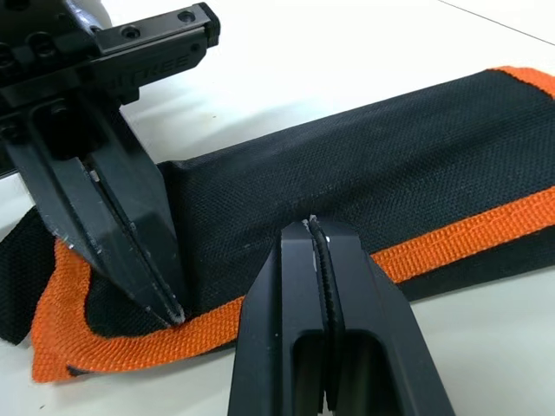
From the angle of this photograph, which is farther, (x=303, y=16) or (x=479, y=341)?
(x=303, y=16)

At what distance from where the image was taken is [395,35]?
0.217 metres

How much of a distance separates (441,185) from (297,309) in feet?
0.232

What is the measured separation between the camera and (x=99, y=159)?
0.099 m

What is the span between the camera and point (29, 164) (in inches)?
3.76

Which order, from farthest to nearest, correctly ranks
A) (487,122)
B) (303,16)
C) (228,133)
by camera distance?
(303,16) > (228,133) > (487,122)

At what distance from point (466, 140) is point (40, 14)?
13.2cm

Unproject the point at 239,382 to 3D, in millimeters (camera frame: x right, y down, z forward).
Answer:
(-6, 28, 53)

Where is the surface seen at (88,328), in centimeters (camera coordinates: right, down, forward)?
(-5.6, 3.6, 9.9)

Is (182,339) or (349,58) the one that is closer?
(182,339)

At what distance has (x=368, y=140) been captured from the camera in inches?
4.69

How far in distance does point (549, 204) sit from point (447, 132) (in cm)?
3.7

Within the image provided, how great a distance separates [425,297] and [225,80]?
158mm

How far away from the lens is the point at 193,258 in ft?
0.345

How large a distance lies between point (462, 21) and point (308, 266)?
23.5 cm

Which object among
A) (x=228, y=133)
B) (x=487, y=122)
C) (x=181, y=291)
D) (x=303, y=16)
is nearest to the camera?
(x=181, y=291)

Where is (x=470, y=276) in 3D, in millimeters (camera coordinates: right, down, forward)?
(56, 20, 97)

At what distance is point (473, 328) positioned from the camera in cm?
9.3

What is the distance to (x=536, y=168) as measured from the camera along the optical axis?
103 millimetres

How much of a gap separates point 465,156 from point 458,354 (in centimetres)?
6.1

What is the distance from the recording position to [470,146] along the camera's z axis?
11.1 cm

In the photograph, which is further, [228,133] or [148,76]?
[228,133]

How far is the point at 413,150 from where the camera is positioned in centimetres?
11.2
